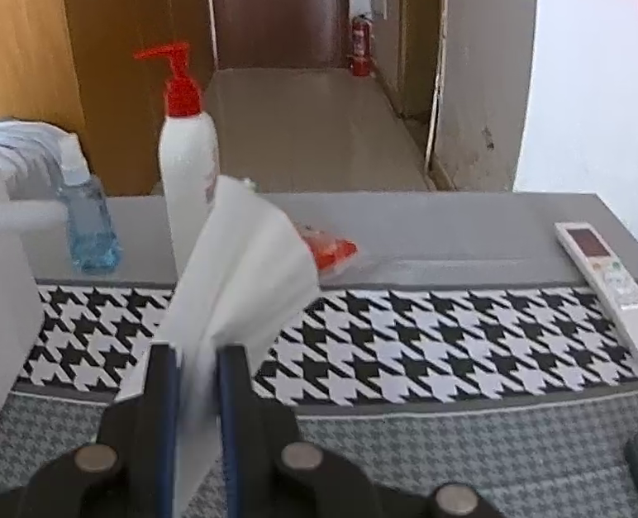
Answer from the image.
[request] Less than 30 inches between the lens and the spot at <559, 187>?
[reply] no
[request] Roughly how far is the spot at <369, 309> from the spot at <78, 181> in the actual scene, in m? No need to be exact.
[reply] about 0.26 meters
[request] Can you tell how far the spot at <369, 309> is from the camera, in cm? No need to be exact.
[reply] about 41 centimeters
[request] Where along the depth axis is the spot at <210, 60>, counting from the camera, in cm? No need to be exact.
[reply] about 340 centimeters
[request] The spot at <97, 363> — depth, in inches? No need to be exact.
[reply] about 13 inches
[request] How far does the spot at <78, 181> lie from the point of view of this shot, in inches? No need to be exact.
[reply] about 15 inches
